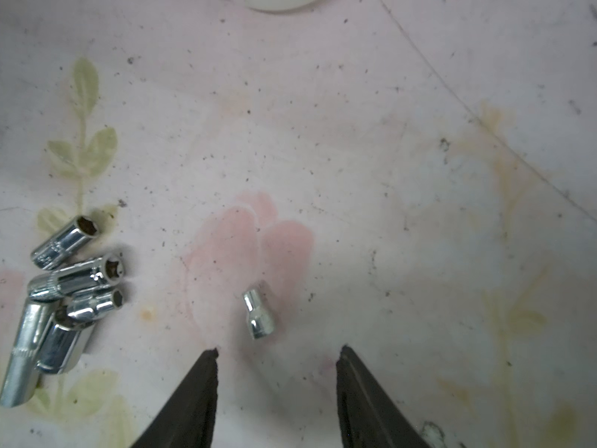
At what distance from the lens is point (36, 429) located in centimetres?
11.0

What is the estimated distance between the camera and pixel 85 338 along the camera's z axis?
4.05 inches

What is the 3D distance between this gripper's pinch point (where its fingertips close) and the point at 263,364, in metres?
0.019

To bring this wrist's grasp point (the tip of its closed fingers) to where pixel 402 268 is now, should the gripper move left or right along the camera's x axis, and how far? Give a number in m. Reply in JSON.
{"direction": "right", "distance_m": 0.052}

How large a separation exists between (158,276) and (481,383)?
0.475 feet

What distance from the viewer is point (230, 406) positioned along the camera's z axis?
0.364ft

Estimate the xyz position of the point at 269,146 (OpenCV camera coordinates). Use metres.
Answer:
(-0.014, -0.032, 0.110)

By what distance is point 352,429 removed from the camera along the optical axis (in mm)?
83

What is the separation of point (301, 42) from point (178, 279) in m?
0.113

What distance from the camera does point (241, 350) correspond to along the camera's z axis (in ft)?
0.363

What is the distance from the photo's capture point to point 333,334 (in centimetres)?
11.1

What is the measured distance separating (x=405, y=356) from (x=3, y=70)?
0.741 feet

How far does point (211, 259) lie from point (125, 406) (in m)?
0.077

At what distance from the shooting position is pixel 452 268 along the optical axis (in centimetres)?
11.2

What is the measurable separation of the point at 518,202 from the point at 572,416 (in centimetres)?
8.3

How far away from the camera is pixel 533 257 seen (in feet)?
0.369

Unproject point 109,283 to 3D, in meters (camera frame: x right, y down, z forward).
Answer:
(-0.081, 0.024, 0.100)

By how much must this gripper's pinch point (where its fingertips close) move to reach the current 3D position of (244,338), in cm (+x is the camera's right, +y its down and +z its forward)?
(-1.5, -0.2, 1.5)

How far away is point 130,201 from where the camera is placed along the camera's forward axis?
109 mm

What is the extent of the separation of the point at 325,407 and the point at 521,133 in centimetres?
13.5

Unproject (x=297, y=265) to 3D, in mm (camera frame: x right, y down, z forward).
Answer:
(-1, 17, 111)

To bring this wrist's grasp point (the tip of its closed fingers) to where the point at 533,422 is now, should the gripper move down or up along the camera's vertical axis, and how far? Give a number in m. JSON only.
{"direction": "down", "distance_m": 0.026}
